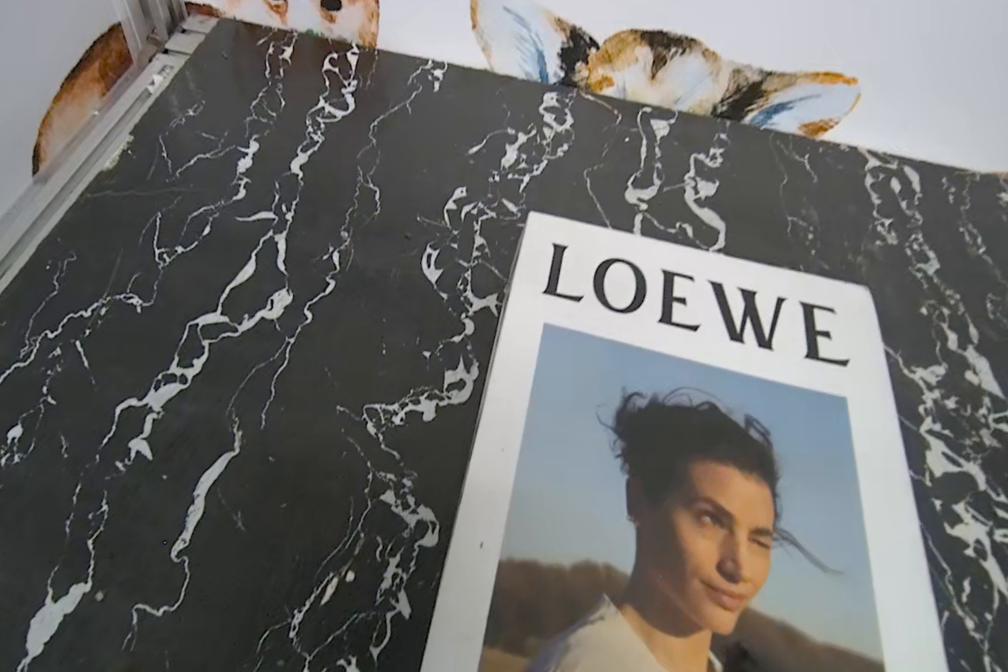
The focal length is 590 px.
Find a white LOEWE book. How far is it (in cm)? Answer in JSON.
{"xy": [689, 375], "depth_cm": 30.2}
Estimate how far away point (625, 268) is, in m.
0.339
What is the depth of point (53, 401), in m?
0.275
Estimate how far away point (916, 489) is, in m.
0.277
